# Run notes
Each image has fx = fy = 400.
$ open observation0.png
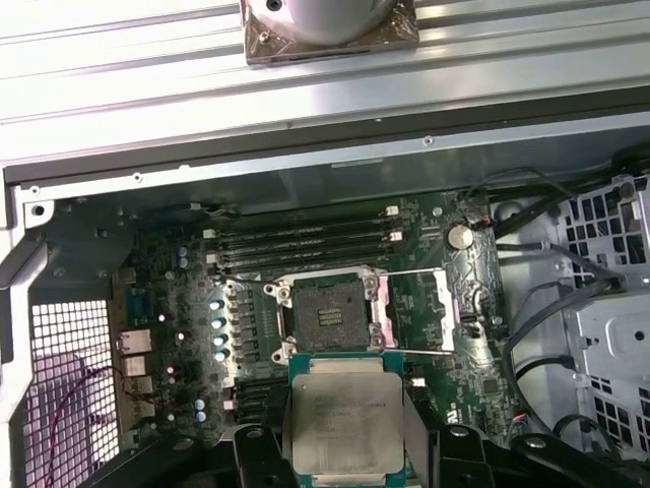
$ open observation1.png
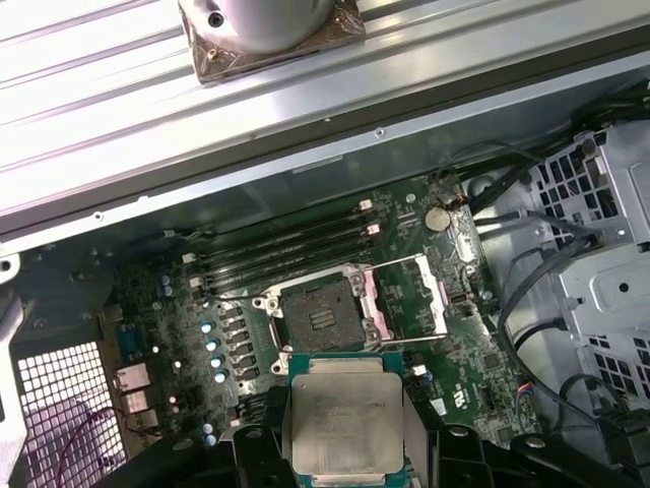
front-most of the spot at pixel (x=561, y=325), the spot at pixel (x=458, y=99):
The spot at pixel (x=458, y=99).
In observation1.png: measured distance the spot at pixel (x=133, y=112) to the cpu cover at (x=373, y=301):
27.7 cm.
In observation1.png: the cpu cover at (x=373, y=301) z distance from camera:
32.0 cm.
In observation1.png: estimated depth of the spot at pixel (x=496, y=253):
34.4 cm.
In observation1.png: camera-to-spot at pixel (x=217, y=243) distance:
33.5 cm.
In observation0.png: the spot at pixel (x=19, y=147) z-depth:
36.5 cm.
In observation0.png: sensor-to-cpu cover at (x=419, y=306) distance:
32.9 cm.
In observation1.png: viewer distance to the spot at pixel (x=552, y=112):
26.9 cm.
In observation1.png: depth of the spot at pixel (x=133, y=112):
37.1 cm.
